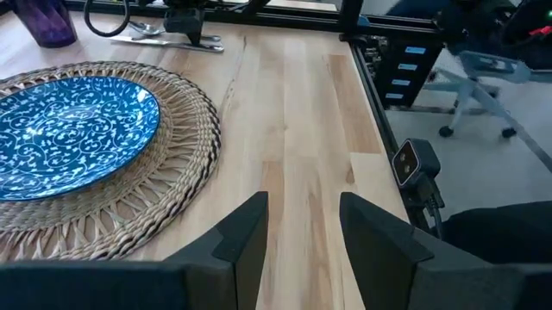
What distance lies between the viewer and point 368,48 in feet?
2.334

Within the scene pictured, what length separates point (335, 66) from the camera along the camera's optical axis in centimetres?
55.9

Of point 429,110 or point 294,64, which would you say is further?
point 429,110

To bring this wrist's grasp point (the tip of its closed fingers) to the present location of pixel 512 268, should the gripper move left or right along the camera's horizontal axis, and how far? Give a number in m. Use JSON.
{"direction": "right", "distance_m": 0.022}

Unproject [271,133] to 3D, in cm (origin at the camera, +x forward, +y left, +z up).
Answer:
(40.5, 0.9, 3.6)

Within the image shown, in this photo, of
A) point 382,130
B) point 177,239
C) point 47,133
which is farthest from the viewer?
point 382,130

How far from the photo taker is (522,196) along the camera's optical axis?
1.577 m

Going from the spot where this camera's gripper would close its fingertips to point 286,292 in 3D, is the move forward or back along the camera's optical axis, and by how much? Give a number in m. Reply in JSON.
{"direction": "forward", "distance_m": 0.146}

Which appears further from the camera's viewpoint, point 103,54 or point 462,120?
point 462,120

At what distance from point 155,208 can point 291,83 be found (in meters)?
0.316

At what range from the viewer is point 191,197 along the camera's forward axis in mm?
314

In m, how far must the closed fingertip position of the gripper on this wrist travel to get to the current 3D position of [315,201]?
0.223

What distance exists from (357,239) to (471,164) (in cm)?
202.7

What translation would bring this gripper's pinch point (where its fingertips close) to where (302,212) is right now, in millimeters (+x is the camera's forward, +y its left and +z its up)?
(207, -18, -43)

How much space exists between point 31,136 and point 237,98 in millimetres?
276

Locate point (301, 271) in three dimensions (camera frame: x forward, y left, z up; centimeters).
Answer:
(26.9, -2.3, -11.0)

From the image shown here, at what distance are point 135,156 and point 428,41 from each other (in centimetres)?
72.0

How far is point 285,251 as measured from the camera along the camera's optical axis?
283 mm

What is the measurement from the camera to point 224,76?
0.499 meters

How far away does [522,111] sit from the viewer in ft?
7.252

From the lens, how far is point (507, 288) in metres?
0.038

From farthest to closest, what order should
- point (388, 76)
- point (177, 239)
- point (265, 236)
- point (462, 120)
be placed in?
point (462, 120)
point (388, 76)
point (177, 239)
point (265, 236)

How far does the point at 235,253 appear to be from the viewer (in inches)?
2.41

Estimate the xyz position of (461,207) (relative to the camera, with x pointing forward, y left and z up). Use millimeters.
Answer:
(1488, -990, -266)

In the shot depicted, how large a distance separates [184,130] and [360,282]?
0.344 metres

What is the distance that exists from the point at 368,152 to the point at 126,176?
0.314 m

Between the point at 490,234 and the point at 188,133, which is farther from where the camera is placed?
the point at 490,234
